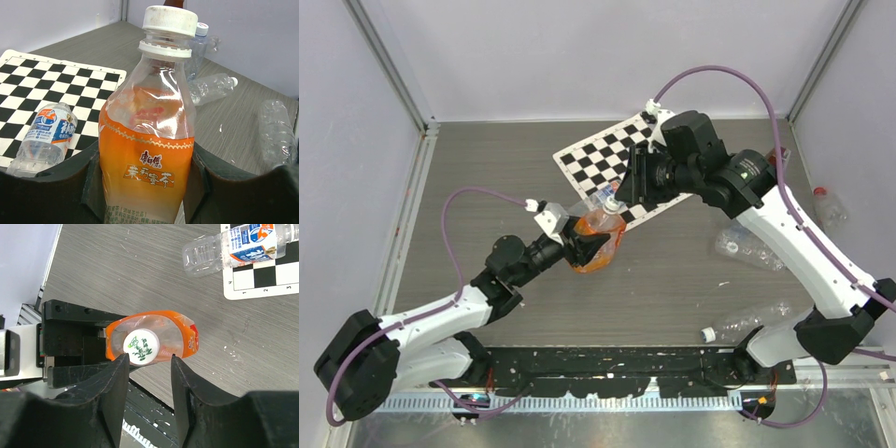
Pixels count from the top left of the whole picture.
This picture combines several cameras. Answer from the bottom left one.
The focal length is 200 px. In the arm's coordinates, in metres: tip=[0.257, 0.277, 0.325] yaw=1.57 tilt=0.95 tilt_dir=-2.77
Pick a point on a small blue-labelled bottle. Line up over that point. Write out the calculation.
Small blue-labelled bottle: at (244, 245)
Spot straight below the gripper: (184, 350)
Gap right in the picture ≈ 0.052 m
Gap up in the picture ≈ 0.167 m
Picture right, in the arm's axes = (cos(yaw), sin(yaw)) = (cos(1.57), sin(1.57)) = (0.001, 1.000)
Picture up, in the arm's axes = (-sin(yaw), cos(yaw)) = (-1.000, 0.001)
Move = gap right × picture right + gap up × picture up = 0.052 × (0.001, 1.000) + 0.167 × (-1.000, 0.001) = (-0.167, 0.052) m
Target = tip + move = (0.257, 0.277) + (-0.167, 0.052) = (0.090, 0.329) m
Distance to move = √((-0.167)² + 0.052²) = 0.175 m
Lined up before the move (within 0.02 m)? 0.175 ≥ 0.02, so no
